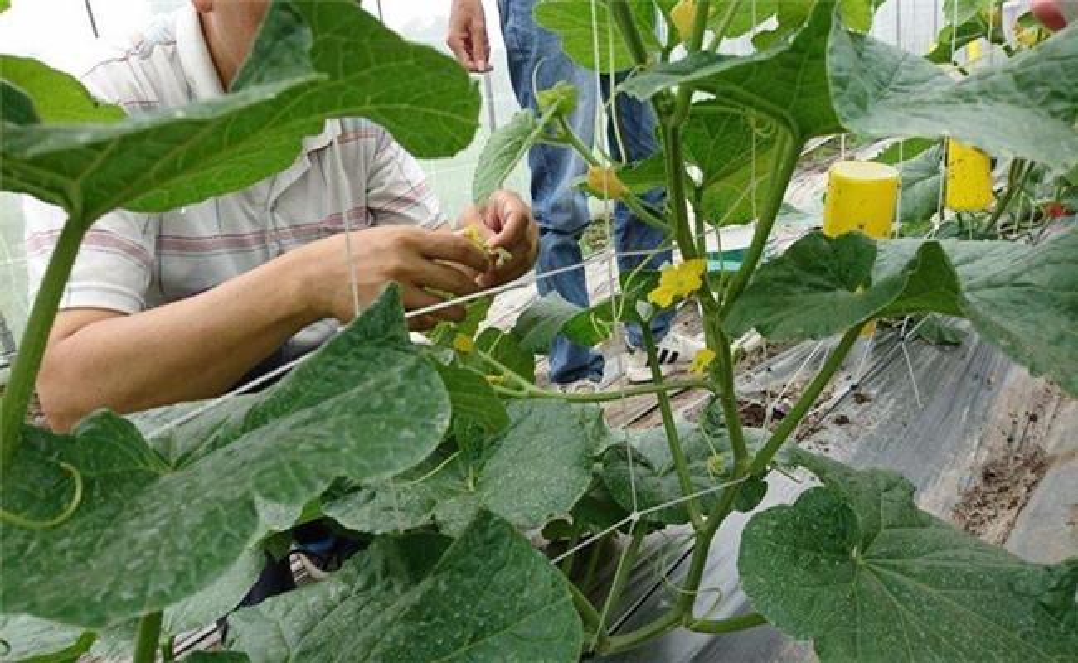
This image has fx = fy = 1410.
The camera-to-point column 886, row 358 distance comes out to 2.05 meters.
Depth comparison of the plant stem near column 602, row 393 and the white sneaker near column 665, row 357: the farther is the white sneaker.
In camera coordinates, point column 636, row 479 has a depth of 1.29 meters.
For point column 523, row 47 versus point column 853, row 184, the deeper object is point column 523, row 47.
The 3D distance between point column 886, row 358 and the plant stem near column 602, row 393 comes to 0.99 meters.
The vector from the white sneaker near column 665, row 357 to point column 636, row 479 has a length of 1.25 meters.
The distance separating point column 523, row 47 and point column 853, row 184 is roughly 0.95 meters.
